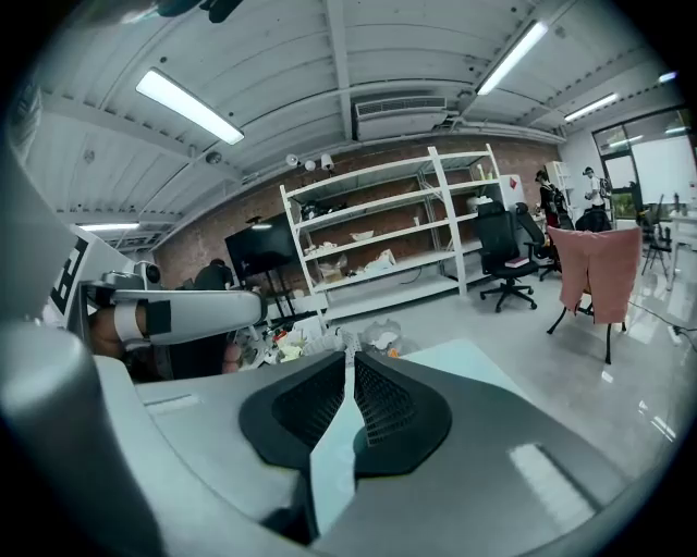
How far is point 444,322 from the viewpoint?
1.565 m

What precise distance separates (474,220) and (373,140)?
1862mm

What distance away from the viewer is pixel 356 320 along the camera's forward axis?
2219mm

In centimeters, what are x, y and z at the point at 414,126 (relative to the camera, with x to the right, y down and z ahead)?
(98.6, -221.5, 187.0)

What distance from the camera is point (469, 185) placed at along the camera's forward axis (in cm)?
169.0

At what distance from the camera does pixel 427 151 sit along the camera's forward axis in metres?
2.184

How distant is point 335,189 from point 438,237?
1.715 meters

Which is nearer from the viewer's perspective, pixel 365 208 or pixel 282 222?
pixel 365 208

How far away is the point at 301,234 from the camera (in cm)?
247.9

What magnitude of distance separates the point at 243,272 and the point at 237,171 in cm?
179.3

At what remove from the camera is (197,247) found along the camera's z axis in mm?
2799

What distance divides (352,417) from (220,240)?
11.835ft

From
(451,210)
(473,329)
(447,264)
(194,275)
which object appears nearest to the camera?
(473,329)

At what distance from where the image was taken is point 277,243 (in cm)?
219.0

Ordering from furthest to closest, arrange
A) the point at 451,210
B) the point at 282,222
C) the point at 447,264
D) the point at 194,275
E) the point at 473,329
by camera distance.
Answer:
the point at 194,275 > the point at 447,264 > the point at 282,222 > the point at 451,210 > the point at 473,329

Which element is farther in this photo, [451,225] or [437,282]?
[437,282]

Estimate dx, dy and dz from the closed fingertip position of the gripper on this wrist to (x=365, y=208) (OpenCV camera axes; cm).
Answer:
(20.8, -83.8, 175.5)

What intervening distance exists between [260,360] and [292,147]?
10.516 ft

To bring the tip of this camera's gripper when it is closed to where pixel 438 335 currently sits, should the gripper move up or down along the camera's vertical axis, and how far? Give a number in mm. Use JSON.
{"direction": "down", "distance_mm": 533}

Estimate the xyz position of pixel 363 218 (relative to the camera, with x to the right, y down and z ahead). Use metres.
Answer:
(0.229, -0.877, 2.465)

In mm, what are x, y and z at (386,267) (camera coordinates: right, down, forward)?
(472, -96, 2032)

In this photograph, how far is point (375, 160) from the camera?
7.510 ft

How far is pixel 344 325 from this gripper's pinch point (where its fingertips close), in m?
2.162

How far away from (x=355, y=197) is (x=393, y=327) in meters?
2.001

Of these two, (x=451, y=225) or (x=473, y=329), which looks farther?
(x=451, y=225)

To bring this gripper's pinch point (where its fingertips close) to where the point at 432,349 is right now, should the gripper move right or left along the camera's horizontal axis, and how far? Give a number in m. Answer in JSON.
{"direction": "right", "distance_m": 0.280}

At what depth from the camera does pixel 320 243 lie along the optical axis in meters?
2.586
